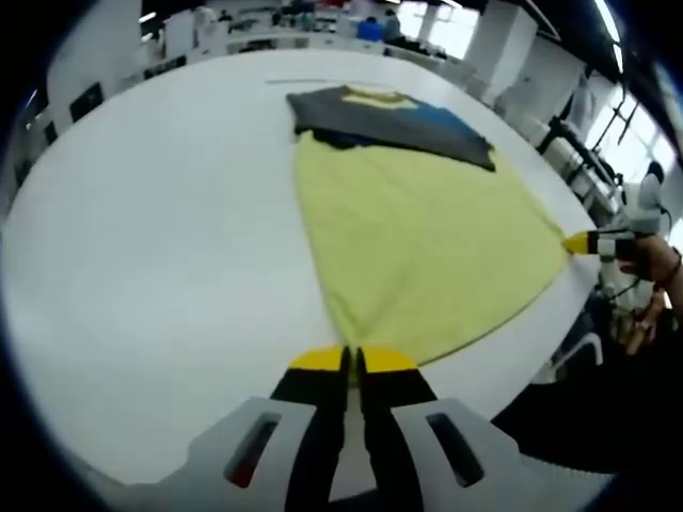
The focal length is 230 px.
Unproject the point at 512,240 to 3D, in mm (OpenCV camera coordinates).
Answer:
(177, -11, 201)

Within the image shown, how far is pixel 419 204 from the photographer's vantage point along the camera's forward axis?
19.8 centimetres

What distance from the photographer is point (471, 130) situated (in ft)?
1.103

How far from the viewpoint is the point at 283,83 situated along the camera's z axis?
34.4cm

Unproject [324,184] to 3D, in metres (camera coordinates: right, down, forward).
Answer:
(-0.022, -0.058, 0.190)

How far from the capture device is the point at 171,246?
133 mm

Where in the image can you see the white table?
(149, 244)

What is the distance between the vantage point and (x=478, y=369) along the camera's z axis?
0.406 feet

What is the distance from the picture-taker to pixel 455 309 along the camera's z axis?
14.5 centimetres

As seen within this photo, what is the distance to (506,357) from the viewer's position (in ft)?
0.426

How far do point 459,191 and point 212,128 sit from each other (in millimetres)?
314

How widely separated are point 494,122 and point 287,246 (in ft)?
2.271

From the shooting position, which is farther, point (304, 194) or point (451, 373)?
point (304, 194)

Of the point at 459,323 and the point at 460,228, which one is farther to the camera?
the point at 460,228

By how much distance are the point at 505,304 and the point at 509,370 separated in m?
0.057

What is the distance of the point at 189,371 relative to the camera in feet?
0.309

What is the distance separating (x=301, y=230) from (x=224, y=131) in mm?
190

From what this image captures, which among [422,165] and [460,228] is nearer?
[460,228]
